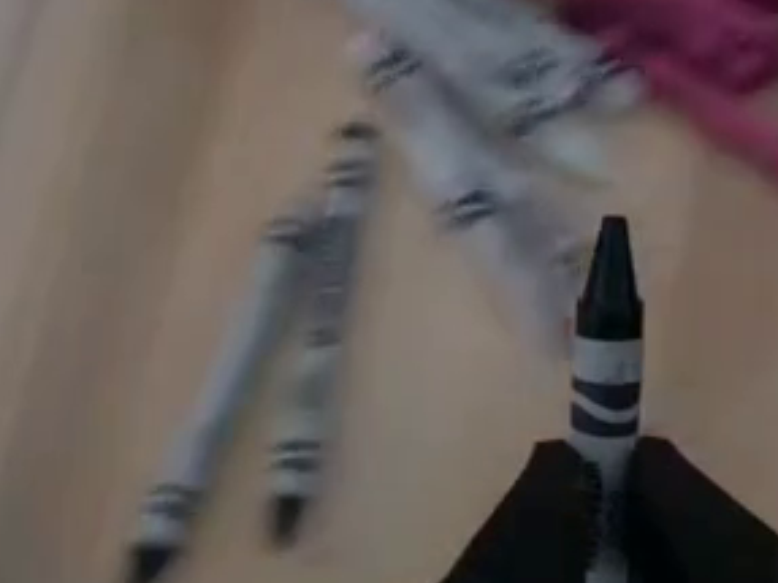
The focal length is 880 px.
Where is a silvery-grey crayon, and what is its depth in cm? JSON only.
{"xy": [313, 405], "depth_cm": 18.2}
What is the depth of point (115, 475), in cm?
18.6
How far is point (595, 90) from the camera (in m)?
0.193
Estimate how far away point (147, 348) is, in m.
0.190
